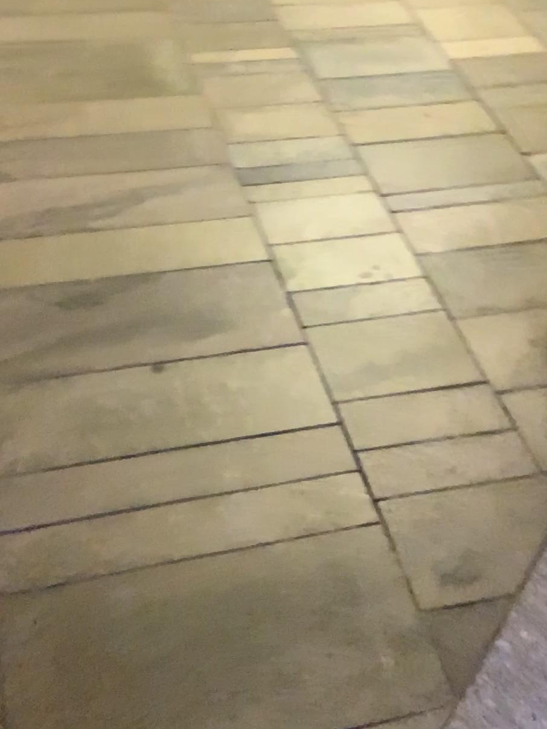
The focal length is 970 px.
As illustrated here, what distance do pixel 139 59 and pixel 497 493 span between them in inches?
61.3

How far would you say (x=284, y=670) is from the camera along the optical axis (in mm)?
1368

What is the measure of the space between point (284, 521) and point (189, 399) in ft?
0.98

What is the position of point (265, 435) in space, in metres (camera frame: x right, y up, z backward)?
(-0.01, -0.12, -1.67)

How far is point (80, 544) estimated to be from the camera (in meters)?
1.48

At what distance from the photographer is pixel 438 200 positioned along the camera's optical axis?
2.20 metres

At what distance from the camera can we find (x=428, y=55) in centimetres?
270

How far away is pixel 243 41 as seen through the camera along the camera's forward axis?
2665 mm

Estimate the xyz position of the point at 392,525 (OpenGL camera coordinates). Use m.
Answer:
(0.19, -0.26, -1.56)

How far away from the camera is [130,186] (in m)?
2.14

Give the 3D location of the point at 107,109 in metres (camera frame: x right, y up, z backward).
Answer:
(-0.41, 0.62, -2.36)

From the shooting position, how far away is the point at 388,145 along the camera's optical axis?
2.35m

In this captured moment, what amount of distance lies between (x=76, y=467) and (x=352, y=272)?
73 centimetres

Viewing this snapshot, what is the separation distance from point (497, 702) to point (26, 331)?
1.03 m

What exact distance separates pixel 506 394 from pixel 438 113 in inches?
38.8

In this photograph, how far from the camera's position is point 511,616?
1.46 metres

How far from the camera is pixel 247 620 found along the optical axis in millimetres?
1419

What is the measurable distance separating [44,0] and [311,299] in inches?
56.0
